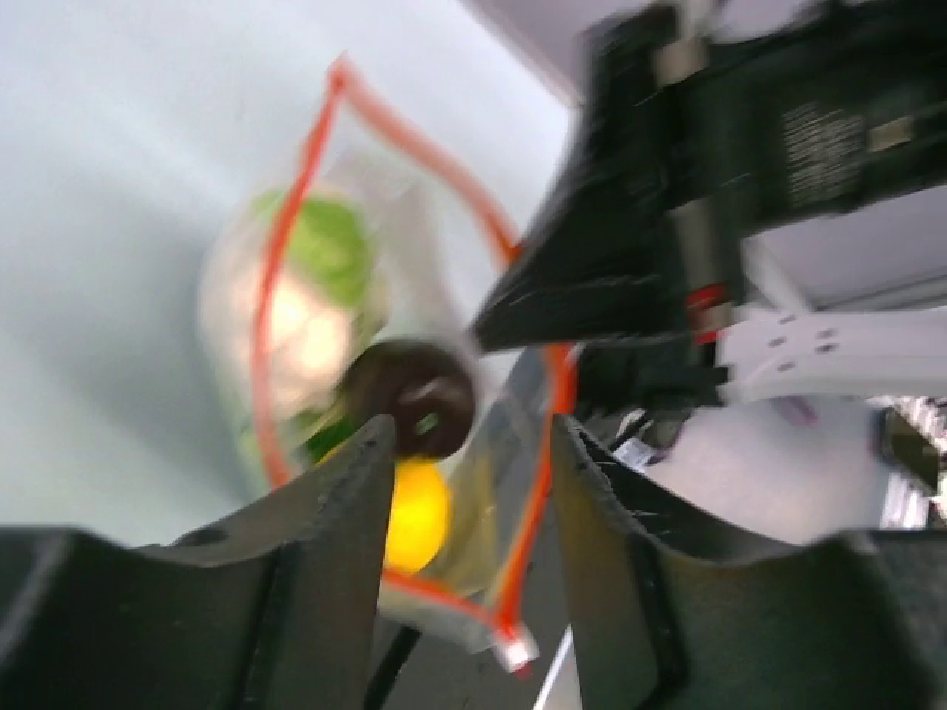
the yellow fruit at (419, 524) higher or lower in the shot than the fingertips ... lower
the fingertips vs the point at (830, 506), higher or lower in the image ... higher
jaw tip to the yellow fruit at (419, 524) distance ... 16.1 centimetres
